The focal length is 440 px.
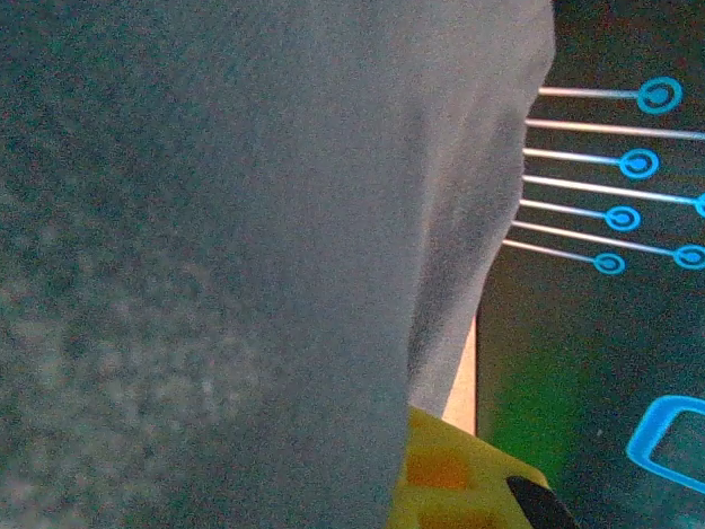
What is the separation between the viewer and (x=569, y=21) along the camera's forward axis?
0.665ft

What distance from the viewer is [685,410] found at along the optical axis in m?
0.330

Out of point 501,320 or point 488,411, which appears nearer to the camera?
point 501,320

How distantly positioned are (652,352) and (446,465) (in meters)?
0.311

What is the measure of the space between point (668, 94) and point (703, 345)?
0.575 ft

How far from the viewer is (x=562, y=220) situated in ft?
0.904

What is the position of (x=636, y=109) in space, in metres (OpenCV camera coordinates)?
(0.138, -0.075, 0.212)

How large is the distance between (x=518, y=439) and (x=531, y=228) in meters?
0.304

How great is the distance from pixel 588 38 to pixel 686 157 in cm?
7.7

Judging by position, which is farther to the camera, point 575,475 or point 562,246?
point 575,475

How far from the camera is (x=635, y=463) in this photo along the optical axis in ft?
1.333

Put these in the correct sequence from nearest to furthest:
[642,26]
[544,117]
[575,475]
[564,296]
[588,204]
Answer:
[642,26] → [544,117] → [588,204] → [564,296] → [575,475]

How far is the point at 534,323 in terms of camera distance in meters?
0.351

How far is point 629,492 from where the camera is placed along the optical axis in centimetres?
44.6

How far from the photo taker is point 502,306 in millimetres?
357

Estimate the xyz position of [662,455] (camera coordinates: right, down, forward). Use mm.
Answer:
(269, 166, 379)

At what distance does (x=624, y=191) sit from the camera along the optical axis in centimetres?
24.3

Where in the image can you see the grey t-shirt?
[248,243]
